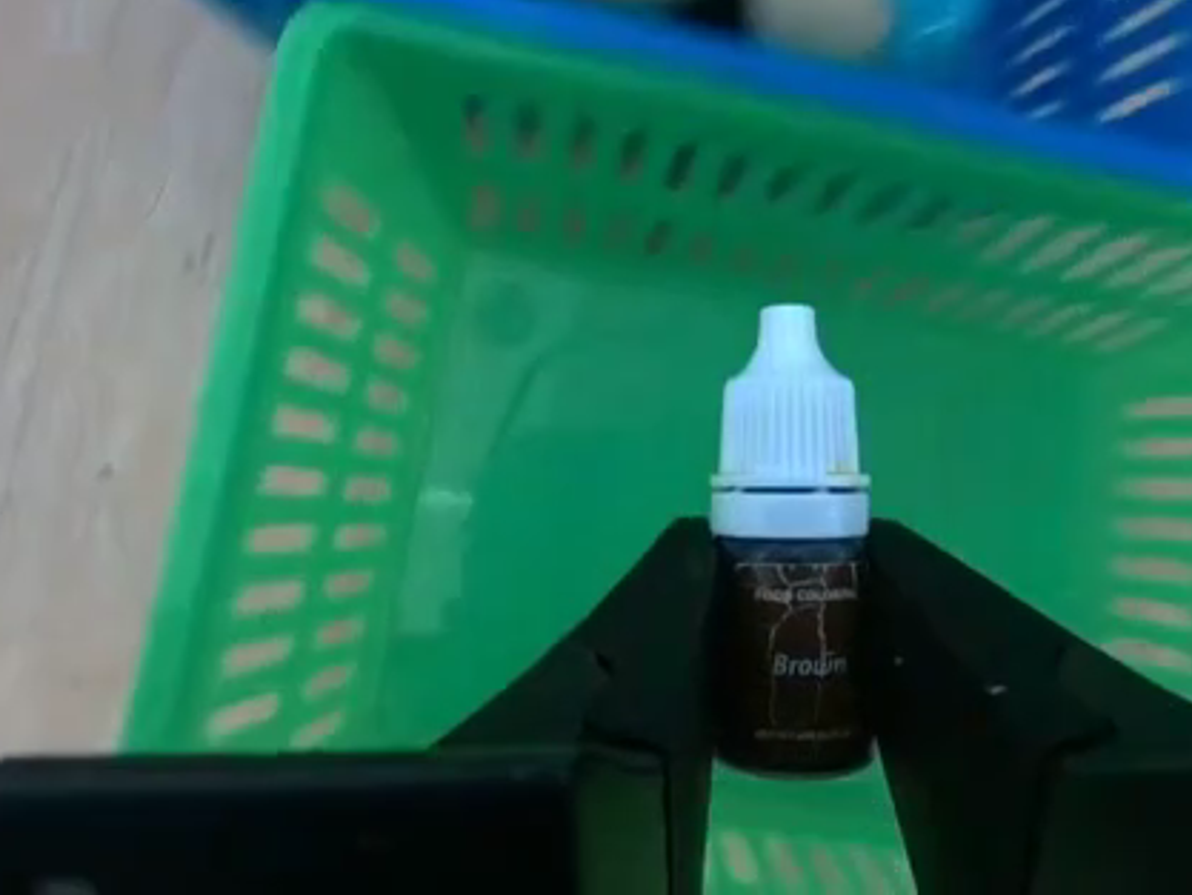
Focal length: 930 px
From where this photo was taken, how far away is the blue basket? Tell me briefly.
14 centimeters or so.
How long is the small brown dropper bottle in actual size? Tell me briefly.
Somewhere around 5 centimeters.
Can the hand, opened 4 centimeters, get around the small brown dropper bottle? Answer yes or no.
yes
